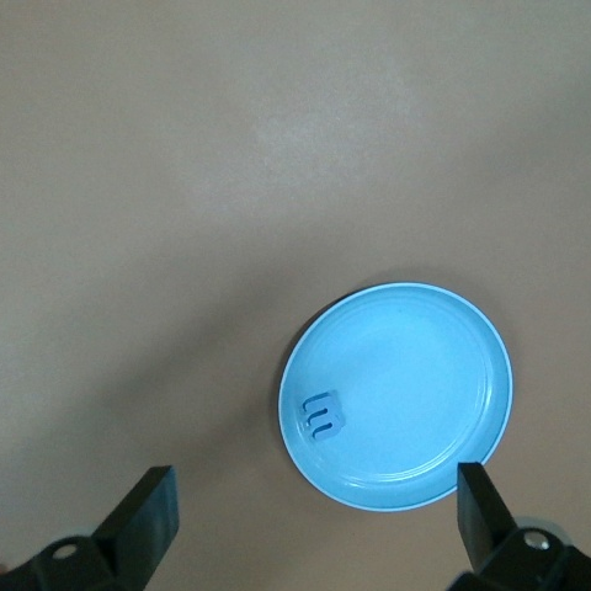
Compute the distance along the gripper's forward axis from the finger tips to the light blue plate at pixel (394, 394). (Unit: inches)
9.5 in
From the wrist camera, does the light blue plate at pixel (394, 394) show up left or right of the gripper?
right
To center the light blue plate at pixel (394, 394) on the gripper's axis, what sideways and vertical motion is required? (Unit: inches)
2.0 in to the right, 2.1 in down
